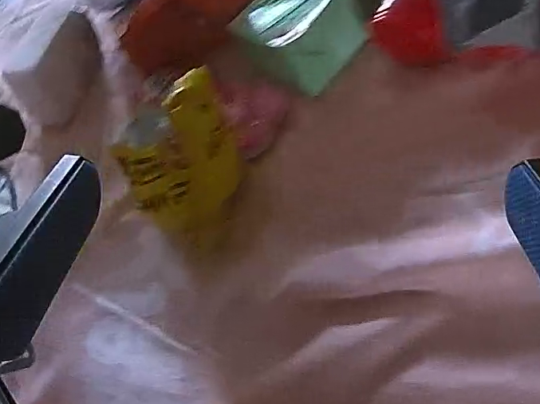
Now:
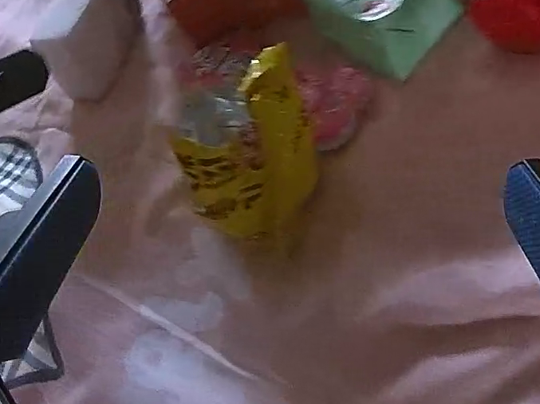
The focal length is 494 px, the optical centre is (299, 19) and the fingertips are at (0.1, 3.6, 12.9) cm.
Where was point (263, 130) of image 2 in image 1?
[184, 136]
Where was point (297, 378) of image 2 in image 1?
[227, 350]
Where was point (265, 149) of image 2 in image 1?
[187, 152]
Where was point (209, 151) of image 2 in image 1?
[141, 152]
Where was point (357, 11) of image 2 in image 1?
[270, 39]
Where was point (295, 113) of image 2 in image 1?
[213, 124]
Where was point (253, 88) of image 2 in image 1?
[174, 101]
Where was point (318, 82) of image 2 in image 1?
[244, 101]
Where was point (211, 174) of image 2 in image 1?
[144, 172]
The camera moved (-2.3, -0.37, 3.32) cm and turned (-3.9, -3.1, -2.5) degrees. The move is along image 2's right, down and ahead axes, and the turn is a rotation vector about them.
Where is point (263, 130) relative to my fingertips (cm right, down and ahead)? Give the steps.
In image 1: (184, 136)
Lens distortion: too large to triangulate
Depth ≈ 14.0 cm
Right of the camera = (x − centre x) × depth / focal length = (263 − 299) × 14.0 / 494 = -1.0 cm
Down from the camera = (y − centre y) × depth / focal length = (130 − 19) × 14.0 / 494 = 3.1 cm
Offset = (right, down, depth) − fingertips = (-1.0, 3.1, 14.0) − (0.1, 3.6, 12.9) = (-1.1, -0.5, 1.1) cm
Would closing now pinch that exact spot? maybe
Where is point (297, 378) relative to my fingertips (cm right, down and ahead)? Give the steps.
In image 1: (227, 350)
Lens distortion: too large to triangulate
Depth ≈ 12.2 cm
Right of the camera ≈ -0.1 cm
Down from the camera ≈ 11.0 cm
Offset = (right, down, depth) − fingertips = (-0.1, 11.0, 12.2) − (0.1, 3.6, 12.9) = (-0.2, 7.4, -0.7) cm
Would closing now pinch that exact spot? no
